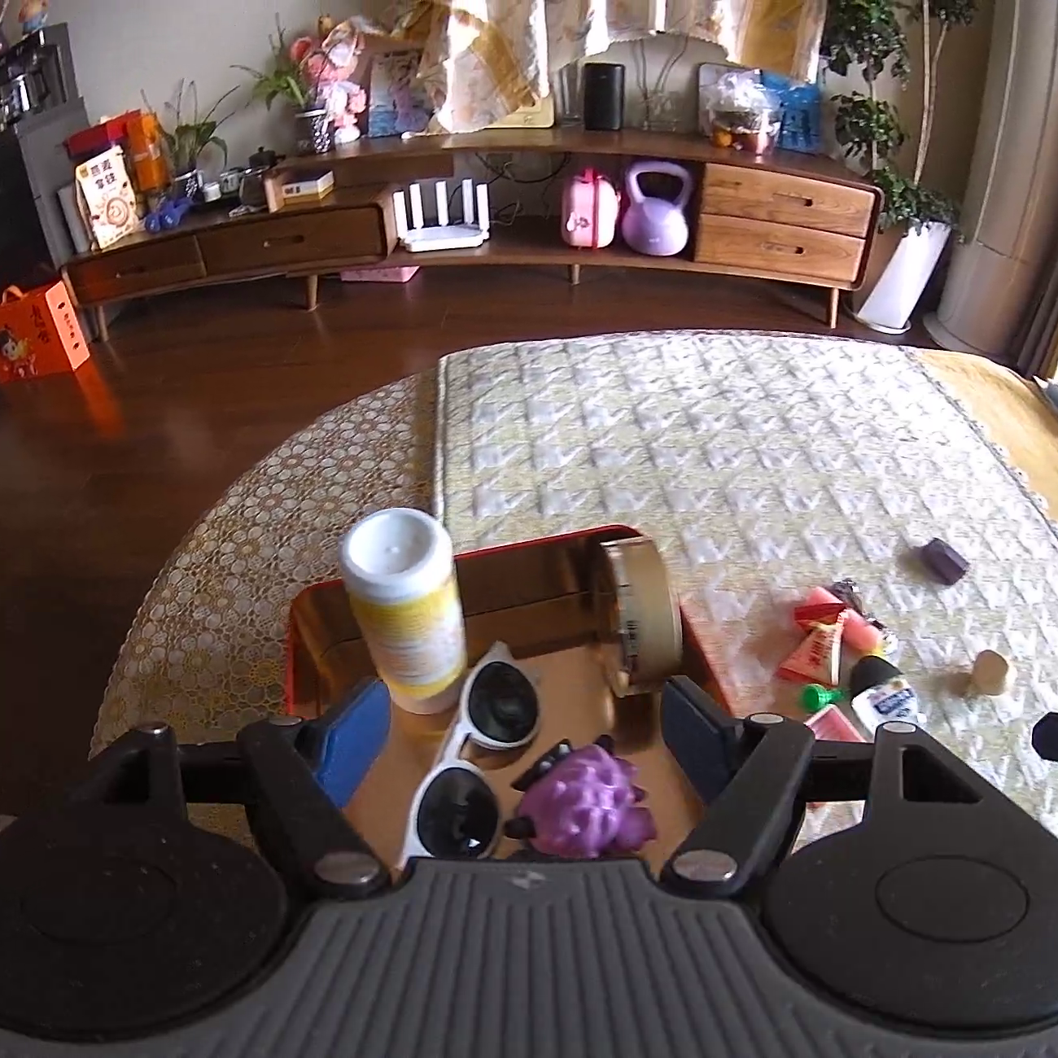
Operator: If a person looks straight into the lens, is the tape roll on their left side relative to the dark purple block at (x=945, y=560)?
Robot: no
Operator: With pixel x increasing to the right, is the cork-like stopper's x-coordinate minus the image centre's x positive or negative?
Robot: positive
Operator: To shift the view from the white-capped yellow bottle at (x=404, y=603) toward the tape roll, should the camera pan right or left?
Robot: right
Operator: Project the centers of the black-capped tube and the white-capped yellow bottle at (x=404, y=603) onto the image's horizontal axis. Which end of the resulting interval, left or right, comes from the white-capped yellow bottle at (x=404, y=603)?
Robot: left
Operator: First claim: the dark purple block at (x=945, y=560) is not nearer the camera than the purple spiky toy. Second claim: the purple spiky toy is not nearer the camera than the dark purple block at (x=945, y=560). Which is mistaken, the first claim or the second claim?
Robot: the second claim
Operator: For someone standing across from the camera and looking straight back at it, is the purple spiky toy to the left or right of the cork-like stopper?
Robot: right
